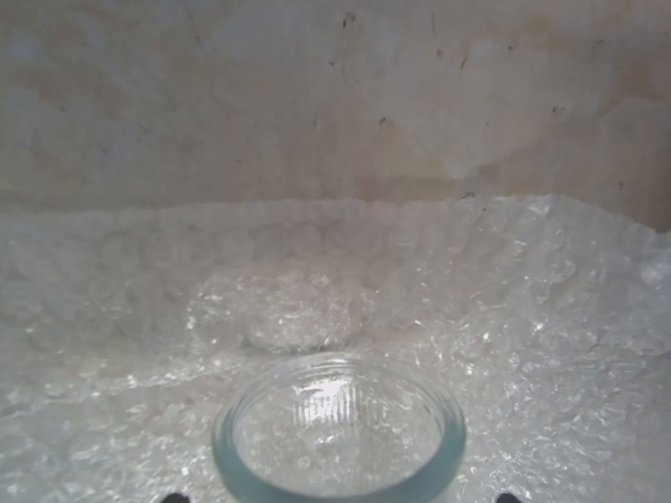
Where, right or left, would the bubble wrap at [24, 357] be in a top-bottom flipped copy of the picture?
Left.

Which edge of the photo, right or left, is the bubble wrap at [24, 357] nearer to?
Left.

